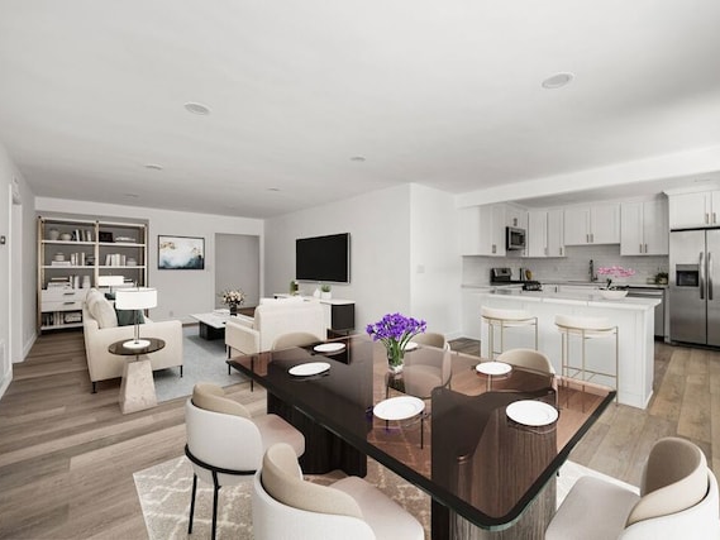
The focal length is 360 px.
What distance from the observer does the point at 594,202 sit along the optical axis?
640 centimetres

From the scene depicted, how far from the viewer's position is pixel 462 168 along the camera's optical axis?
443 cm

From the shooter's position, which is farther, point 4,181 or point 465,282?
point 465,282

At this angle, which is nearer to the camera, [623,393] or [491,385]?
[491,385]

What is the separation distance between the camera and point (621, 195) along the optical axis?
5.79 meters

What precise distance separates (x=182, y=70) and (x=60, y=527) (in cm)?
260

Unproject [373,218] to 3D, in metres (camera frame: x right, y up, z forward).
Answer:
(0.24, 0.85, 5.85)

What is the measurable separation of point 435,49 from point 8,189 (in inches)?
179

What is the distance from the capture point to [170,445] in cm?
258

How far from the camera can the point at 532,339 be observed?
4044 millimetres

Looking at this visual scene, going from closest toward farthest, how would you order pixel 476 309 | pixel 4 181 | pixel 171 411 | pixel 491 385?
1. pixel 491 385
2. pixel 171 411
3. pixel 4 181
4. pixel 476 309

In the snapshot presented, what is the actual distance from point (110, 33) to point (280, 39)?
0.89 metres

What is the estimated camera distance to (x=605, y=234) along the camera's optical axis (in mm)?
6288

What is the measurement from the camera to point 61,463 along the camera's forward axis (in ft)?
7.81

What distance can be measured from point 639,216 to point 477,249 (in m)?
2.87

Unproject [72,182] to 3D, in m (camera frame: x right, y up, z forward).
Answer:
(-4.21, 1.28, 5.45)

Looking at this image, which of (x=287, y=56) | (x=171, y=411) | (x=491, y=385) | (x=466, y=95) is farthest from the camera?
(x=171, y=411)

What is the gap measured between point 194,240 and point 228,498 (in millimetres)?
6998

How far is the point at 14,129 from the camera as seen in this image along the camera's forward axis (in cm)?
335

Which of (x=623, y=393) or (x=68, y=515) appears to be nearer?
(x=68, y=515)

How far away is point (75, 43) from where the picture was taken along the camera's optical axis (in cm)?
205

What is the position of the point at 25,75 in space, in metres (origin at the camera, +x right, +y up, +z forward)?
(-2.16, 1.26, 2.41)

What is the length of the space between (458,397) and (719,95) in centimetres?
296
